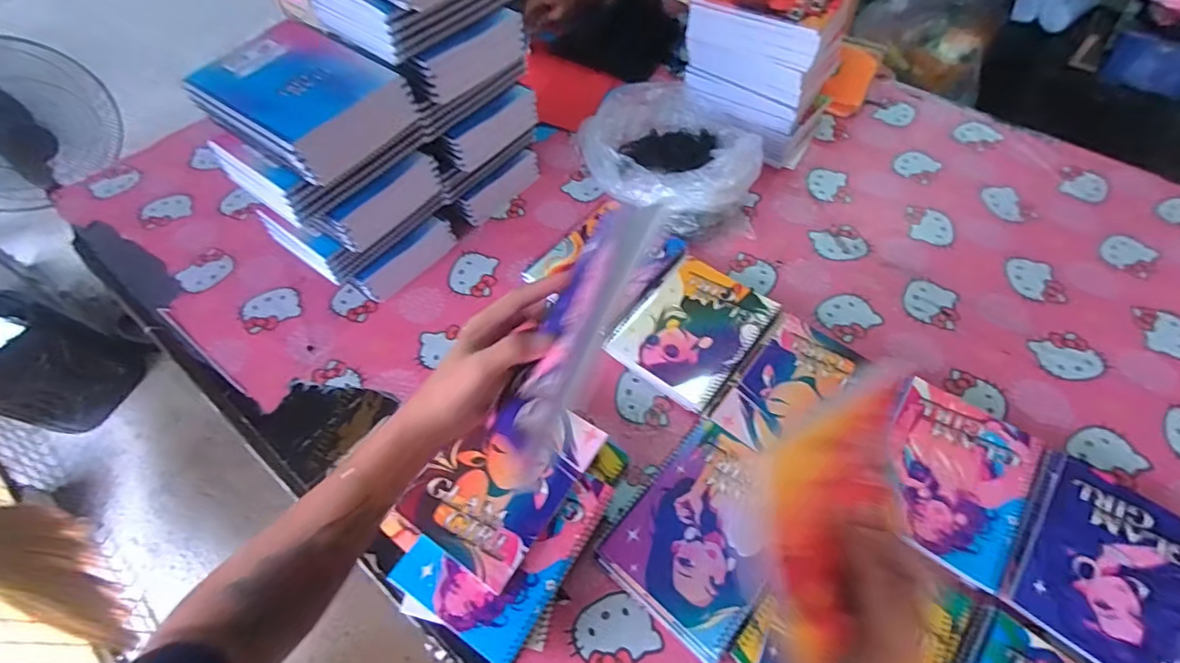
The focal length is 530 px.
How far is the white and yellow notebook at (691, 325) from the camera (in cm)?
71.6
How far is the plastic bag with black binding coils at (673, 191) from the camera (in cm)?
86.4
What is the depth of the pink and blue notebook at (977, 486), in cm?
59.0
